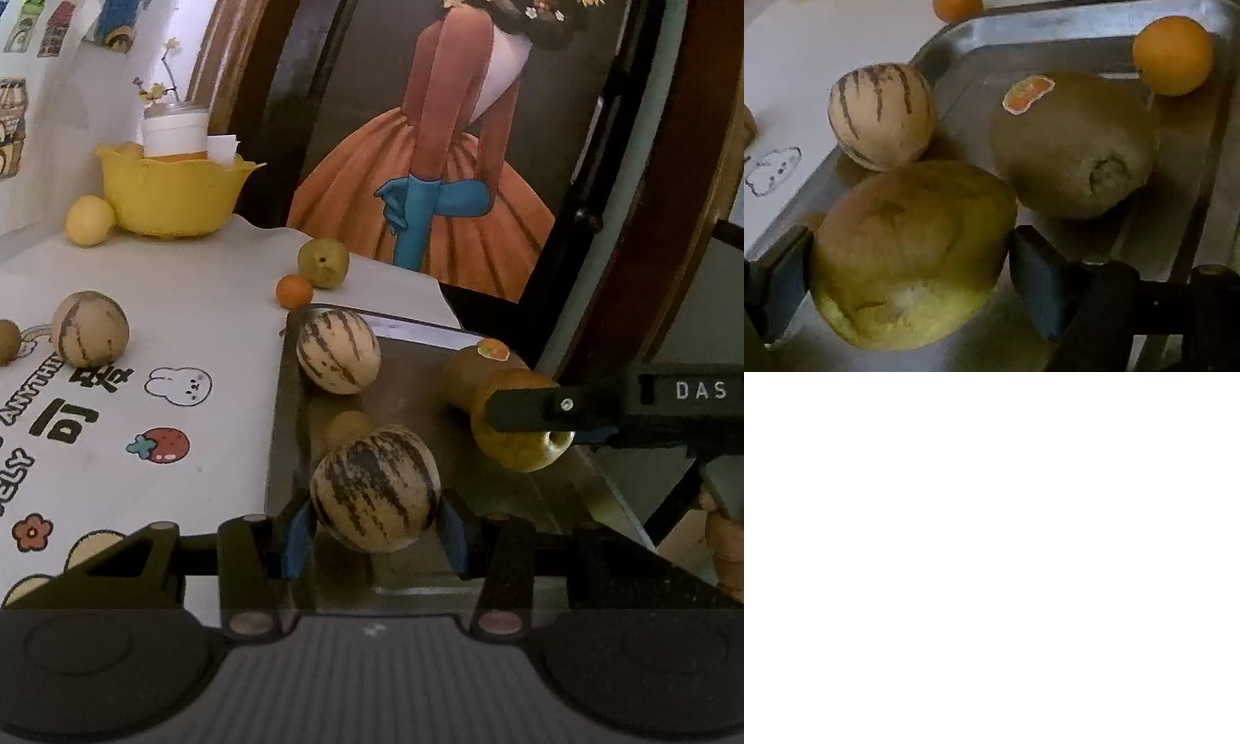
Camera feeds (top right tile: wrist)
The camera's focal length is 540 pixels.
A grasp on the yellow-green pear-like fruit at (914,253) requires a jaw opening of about 0.05 meters.
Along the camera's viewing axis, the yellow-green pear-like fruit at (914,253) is 0.12 meters out.
